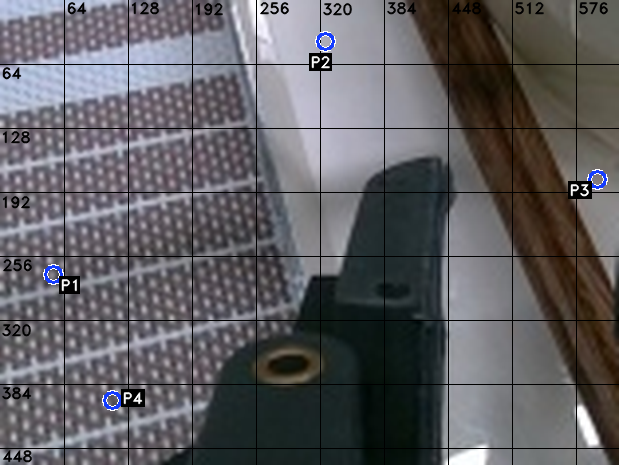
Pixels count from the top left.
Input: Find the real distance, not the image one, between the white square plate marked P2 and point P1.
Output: About 66 millimeters
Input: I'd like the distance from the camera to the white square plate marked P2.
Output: About 171 millimeters
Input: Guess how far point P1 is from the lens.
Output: About 152 millimeters
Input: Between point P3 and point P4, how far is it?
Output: About 91 millimeters
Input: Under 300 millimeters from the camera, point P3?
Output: Yes
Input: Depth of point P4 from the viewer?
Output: About 141 millimeters
